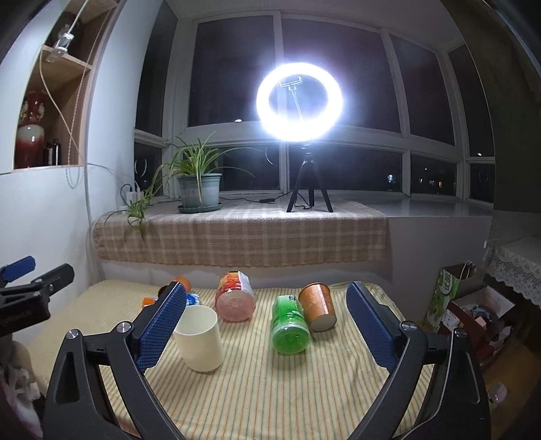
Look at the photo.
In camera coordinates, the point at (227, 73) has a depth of 108cm.
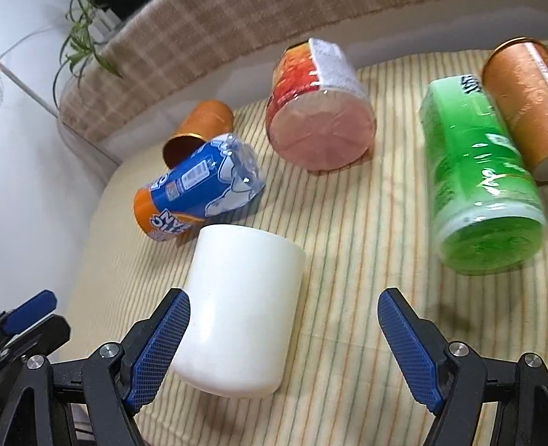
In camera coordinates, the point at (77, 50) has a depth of 27cm.
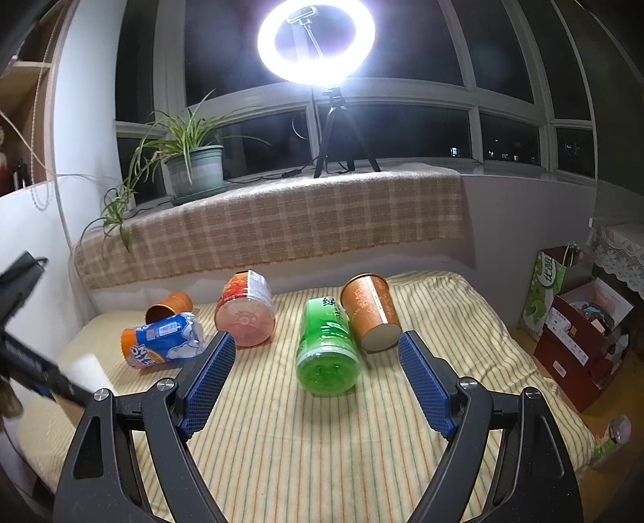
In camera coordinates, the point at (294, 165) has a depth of 109cm.
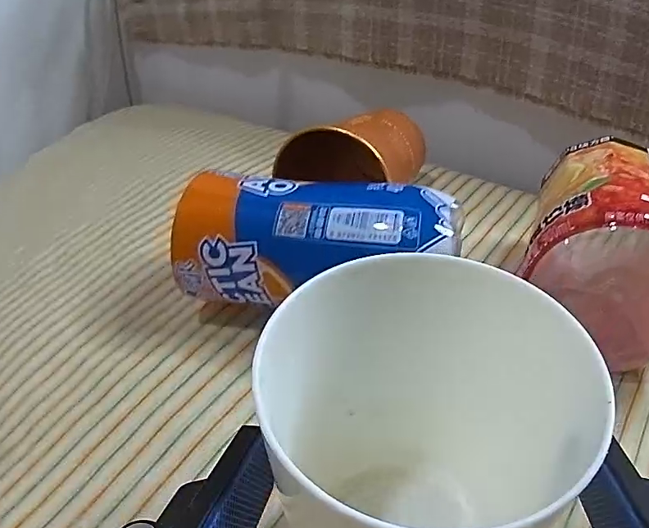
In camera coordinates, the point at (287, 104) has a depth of 43cm.
